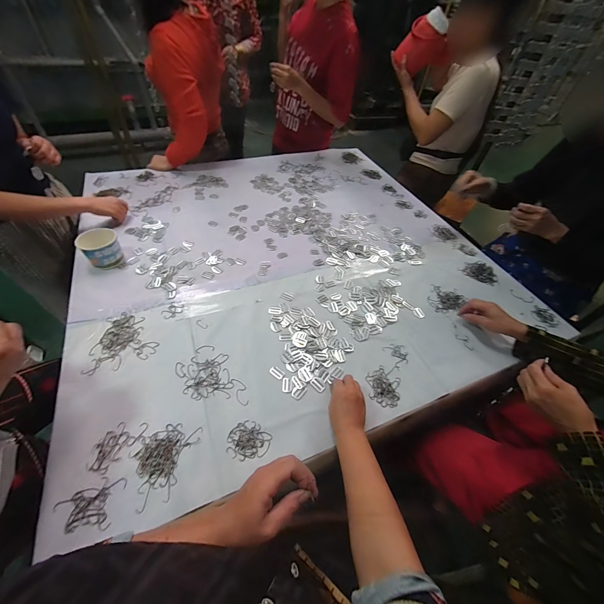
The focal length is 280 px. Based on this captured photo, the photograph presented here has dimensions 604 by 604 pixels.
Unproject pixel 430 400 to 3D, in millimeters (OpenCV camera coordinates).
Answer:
(275, 210, 595)

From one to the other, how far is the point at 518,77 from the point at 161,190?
1.886 m

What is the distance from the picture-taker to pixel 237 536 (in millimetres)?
300

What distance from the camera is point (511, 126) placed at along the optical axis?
1542 mm

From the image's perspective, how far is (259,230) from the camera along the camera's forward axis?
958mm

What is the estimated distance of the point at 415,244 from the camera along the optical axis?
37.99 inches

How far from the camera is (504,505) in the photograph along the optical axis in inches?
21.98

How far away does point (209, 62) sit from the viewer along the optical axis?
107.4 cm

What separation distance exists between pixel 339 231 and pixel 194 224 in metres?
0.501

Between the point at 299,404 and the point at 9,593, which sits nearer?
the point at 9,593

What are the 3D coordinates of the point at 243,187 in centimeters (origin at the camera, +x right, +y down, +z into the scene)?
(-23.8, -46.5, 113.4)

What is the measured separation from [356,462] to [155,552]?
280 millimetres

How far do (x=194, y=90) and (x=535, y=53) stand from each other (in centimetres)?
164.3

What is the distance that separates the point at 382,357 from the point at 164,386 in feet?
1.586

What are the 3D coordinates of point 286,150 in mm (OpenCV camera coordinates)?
(-81, -792, 1458)

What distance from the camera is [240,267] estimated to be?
0.826 meters

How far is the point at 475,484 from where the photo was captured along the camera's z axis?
0.585m

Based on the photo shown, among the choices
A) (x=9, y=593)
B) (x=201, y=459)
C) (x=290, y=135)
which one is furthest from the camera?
(x=290, y=135)

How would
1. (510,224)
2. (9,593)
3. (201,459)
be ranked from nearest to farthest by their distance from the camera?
(9,593), (201,459), (510,224)

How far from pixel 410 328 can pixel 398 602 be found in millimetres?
534

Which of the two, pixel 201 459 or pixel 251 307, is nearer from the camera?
pixel 201 459

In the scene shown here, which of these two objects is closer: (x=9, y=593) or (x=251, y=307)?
(x=9, y=593)

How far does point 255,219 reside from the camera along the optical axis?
1001 millimetres
